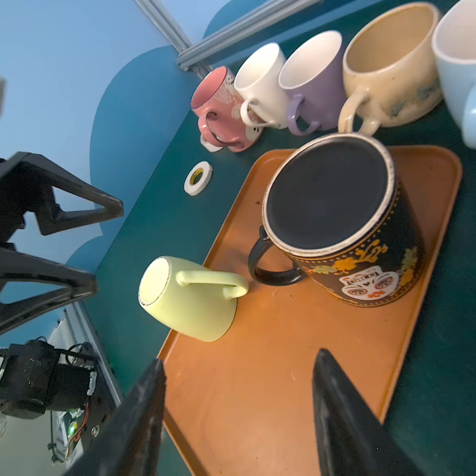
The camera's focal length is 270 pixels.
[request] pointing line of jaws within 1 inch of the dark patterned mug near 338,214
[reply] no
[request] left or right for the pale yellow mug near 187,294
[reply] left
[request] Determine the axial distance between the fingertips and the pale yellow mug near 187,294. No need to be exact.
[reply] 7 inches
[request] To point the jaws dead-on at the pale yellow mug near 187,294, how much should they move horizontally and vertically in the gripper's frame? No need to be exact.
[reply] left 2 inches / down 4 inches
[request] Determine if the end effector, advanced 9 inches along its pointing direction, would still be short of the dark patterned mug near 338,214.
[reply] no
